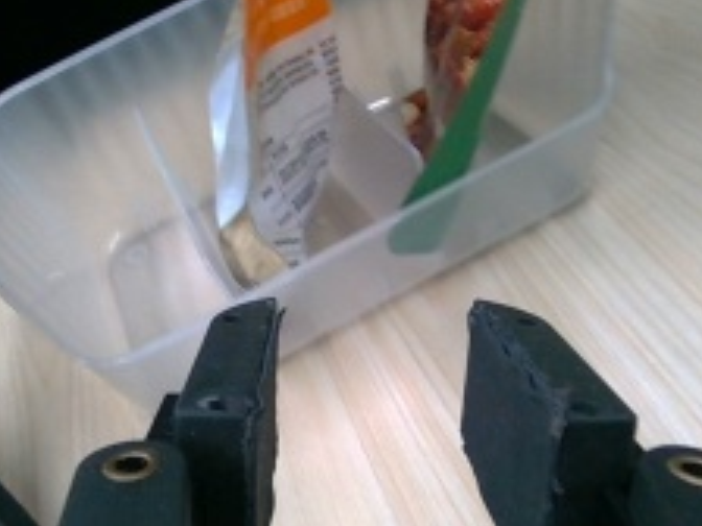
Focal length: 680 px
### Where along the depth axis is the orange-and-white packet at (280, 82), counting from the camera (inches)? No need to be exact.
About 10 inches.

### Which is closer to where the photo was taken from, the surface at (512, 64) or the surface at (640, 386)?
The surface at (640, 386).

### Tell me how far into the scene the surface at (283, 42) sits, measured from the camera. In inches, please. No need to be exact.
About 10 inches.

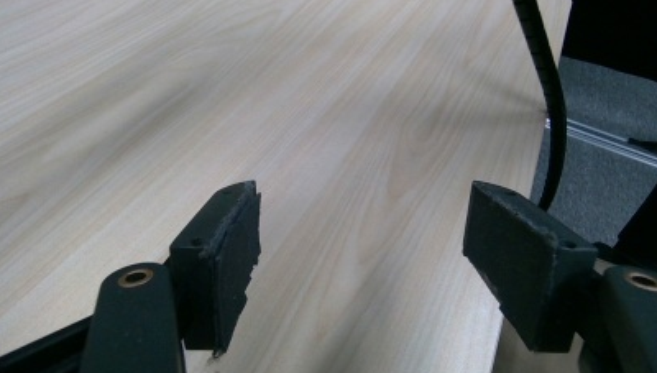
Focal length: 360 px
### Where along the depth axis is the surface at (419, 355), counting from the camera (inches)? No need to be exact.
About 6 inches.

### Which is closer to where the photo was taken from, the surface at (475, 40) or the surface at (587, 201)?
The surface at (475, 40).

### Tell me how far into the scene the surface at (238, 58) sits, measured from the camera. In inches, please. No need to be exact.
About 11 inches.

